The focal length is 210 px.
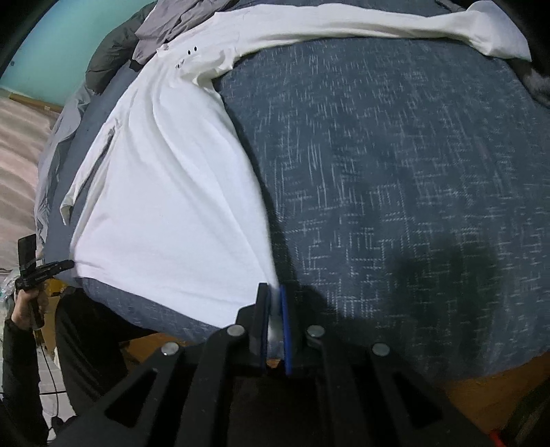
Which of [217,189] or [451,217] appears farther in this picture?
[217,189]

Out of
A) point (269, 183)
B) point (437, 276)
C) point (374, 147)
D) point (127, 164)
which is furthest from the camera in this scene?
point (127, 164)

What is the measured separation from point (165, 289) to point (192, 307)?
0.155 feet

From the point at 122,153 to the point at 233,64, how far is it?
269 millimetres

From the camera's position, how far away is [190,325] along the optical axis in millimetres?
170

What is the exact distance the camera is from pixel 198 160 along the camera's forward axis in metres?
0.21

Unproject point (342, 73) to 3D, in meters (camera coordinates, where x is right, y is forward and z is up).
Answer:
(0.066, 0.154, 0.158)

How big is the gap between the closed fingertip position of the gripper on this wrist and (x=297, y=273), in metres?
0.02

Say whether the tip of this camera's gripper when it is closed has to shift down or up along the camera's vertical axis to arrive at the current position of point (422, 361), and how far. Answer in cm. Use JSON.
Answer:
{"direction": "down", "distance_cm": 3.8}

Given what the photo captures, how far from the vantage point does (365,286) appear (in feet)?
0.38

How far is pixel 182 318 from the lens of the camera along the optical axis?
17.9 cm

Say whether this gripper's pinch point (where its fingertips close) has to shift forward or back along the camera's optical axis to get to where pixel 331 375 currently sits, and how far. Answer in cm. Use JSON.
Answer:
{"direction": "back", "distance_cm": 7.4}

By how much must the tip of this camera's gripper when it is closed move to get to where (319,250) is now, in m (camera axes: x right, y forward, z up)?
(0.027, 0.004, 0.027)

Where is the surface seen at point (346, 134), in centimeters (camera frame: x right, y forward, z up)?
(5.4, 14.1, 7.6)

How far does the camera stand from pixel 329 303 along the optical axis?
12.3 cm

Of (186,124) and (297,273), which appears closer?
(297,273)

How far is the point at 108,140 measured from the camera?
37.3 centimetres

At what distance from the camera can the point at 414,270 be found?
105 mm

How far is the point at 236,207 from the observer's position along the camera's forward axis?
167 mm

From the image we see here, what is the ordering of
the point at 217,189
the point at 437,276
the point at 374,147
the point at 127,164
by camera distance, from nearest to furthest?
1. the point at 437,276
2. the point at 374,147
3. the point at 217,189
4. the point at 127,164

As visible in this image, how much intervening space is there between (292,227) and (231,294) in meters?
0.07

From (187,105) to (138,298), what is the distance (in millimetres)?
273

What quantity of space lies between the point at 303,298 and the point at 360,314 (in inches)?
1.48

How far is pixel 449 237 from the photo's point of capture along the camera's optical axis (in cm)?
9.7

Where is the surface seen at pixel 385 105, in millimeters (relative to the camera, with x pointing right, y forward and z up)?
(90, 132, 105)

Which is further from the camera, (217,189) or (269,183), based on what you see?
(217,189)

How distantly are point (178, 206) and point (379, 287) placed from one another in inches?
7.92
